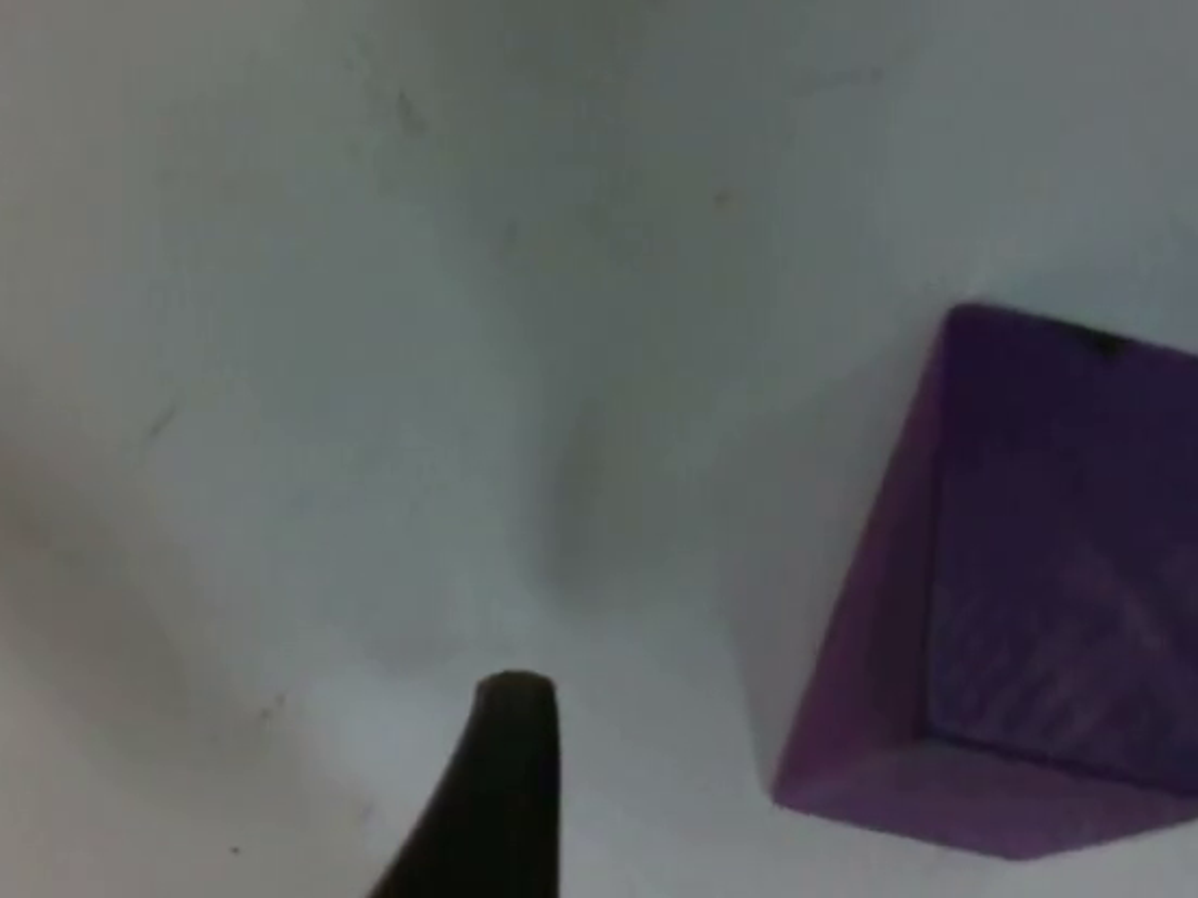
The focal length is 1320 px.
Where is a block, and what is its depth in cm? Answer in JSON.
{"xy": [1003, 693], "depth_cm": 11.1}
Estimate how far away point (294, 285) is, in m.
0.134
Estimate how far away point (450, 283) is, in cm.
13.3
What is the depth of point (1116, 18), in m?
0.121
